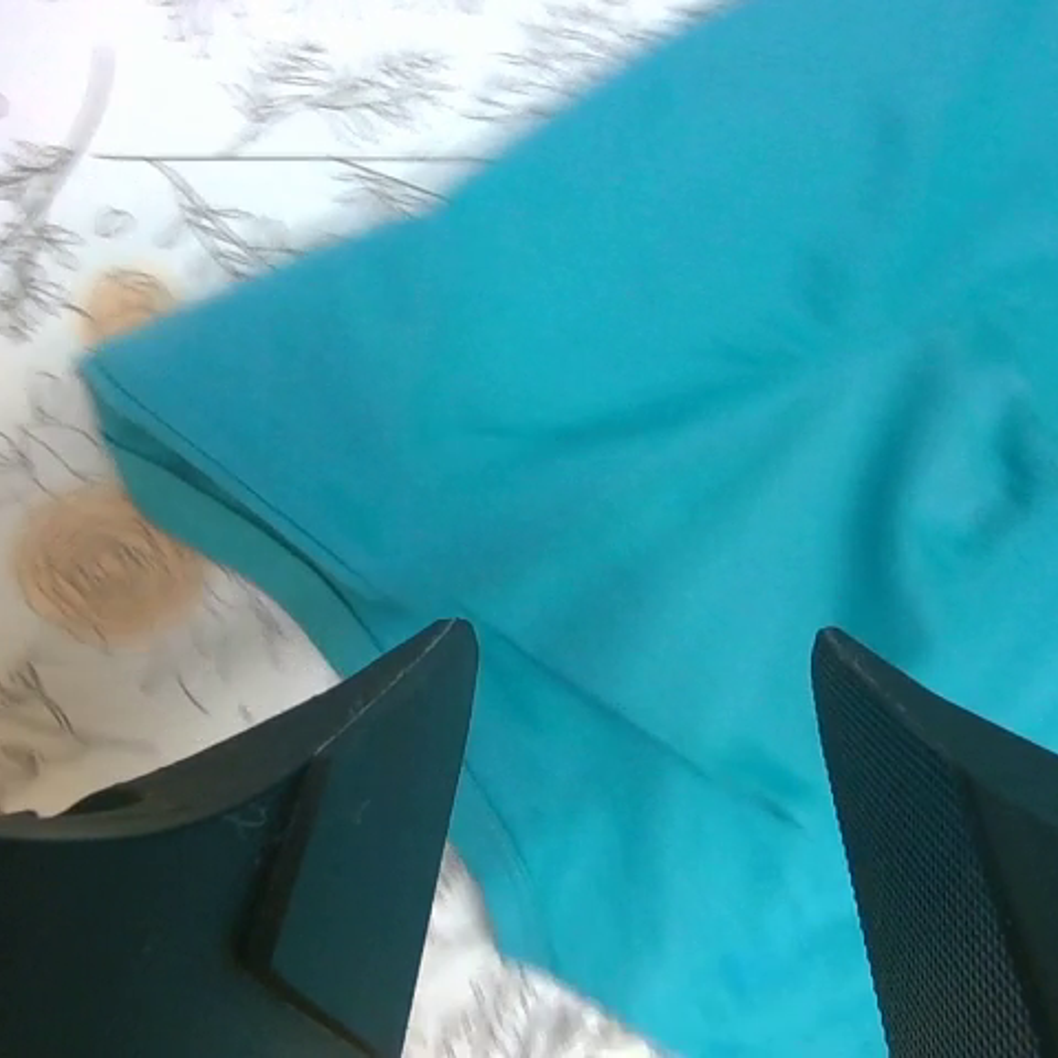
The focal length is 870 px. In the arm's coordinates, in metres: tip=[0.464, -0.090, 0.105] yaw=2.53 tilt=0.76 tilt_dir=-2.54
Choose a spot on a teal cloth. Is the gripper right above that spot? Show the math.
Teal cloth: pixel (922, 325)
Spot straight below the gripper: (544, 554)
Offset right in the picture ≈ 0.105 m
Offset up in the picture ≈ 0.060 m
Picture right, in the arm's axes = (cos(yaw), sin(yaw)) = (cos(2.53), sin(2.53)) = (-0.819, 0.574)
Picture up, in the arm's axes = (-sin(yaw), cos(yaw)) = (-0.574, -0.819)
Move = offset right · picture right + offset up · picture up = 0.105 · (-0.819, 0.574) + 0.060 · (-0.574, -0.819) = (-0.120, 0.011) m
Target = tip + move = (0.464, -0.090) + (-0.120, 0.011) = (0.344, -0.079) m
Length of the move = √((-0.120)² + 0.011²) = 0.121 m
Lined up (within 0.02 m)? 0.121 ≥ 0.02, so no
